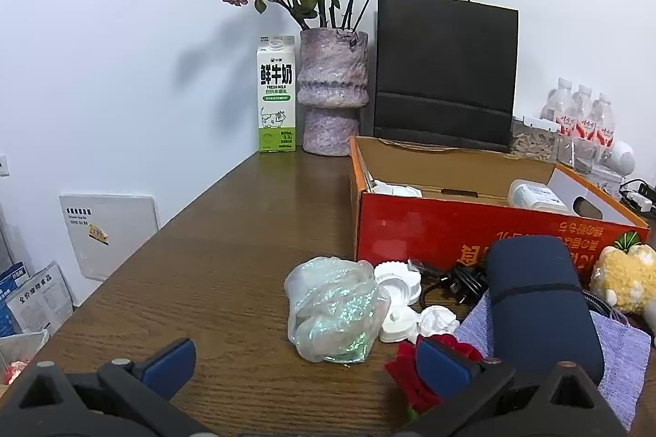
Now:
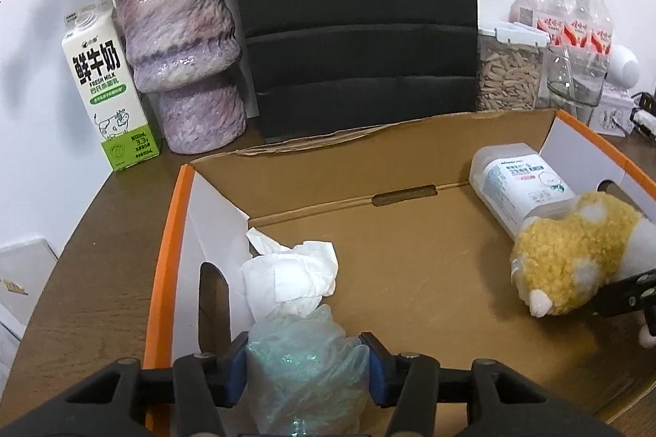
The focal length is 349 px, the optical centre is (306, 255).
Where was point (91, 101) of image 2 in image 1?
[264, 97]
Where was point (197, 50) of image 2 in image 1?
[347, 89]
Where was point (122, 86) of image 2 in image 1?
[288, 96]
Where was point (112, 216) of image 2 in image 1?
[266, 168]
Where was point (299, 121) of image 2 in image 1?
hidden
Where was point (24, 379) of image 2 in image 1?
[197, 215]
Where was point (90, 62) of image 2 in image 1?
[272, 73]
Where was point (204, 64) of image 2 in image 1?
[349, 99]
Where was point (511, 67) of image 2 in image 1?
[532, 144]
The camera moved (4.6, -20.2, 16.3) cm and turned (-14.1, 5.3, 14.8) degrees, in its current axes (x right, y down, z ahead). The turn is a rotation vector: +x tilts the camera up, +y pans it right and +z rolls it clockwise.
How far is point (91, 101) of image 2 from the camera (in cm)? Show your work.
In image 1: (264, 97)
Lens distortion: too large to triangulate
Estimated depth ≈ 34.1 cm
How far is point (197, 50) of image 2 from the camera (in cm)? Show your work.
In image 1: (347, 89)
Lens distortion: too large to triangulate
Estimated depth ≈ 30.6 cm
